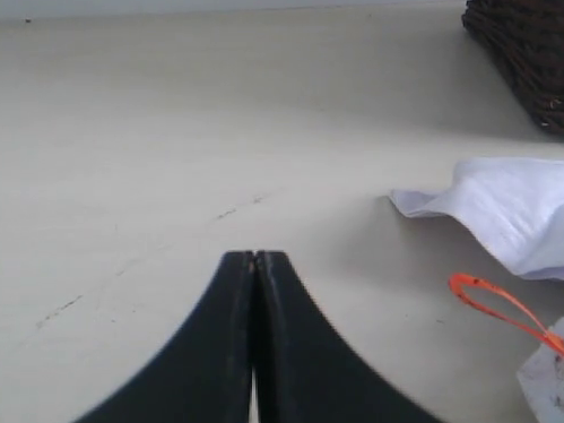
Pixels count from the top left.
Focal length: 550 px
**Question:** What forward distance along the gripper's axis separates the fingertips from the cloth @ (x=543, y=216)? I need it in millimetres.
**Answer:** 182 millimetres in the pointing direction.

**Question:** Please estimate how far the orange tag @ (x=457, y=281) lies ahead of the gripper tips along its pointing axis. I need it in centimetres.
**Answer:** About 17.0 centimetres, forward only.

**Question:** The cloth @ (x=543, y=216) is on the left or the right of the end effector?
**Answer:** The cloth @ (x=543, y=216)? right.

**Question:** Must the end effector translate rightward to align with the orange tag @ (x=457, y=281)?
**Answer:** yes

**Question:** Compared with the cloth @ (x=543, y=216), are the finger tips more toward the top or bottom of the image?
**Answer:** The finger tips are nearer the bottom of the image than the cloth @ (x=543, y=216).

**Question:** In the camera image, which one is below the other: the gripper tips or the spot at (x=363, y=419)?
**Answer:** In the camera image, the spot at (x=363, y=419) is below the gripper tips.

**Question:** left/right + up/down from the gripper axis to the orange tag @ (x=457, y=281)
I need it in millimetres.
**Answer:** Move the gripper 114 millimetres right and 113 millimetres down.

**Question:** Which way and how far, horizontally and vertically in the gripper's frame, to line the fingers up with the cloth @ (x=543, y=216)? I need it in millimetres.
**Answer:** Aligning the claw with the cloth @ (x=543, y=216) in the gripper's own frame takes 162 millimetres right and 78 millimetres down.

